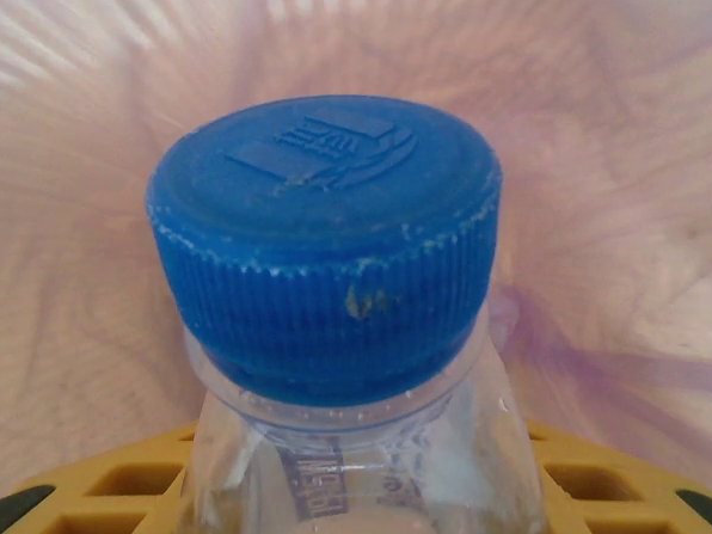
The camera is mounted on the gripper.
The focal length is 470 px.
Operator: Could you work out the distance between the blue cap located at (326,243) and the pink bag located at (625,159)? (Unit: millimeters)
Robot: Looks like 132 millimetres.
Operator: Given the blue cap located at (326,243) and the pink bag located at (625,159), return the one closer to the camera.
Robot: The nearer one is the blue cap.
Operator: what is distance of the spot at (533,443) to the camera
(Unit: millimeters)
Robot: Maybe 77 millimetres.
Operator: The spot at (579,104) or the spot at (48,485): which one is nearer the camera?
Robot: That's the spot at (48,485).
